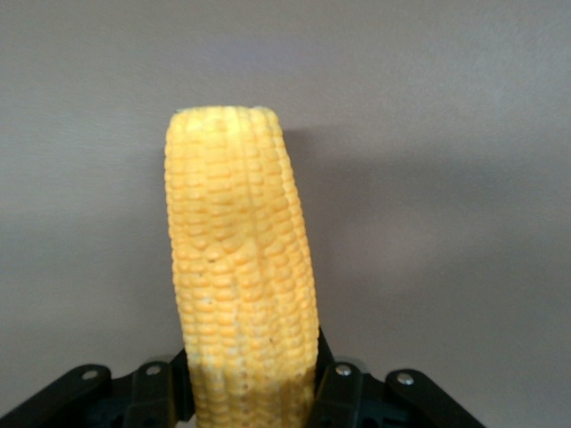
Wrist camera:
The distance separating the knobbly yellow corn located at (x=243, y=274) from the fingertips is 0.067 m.
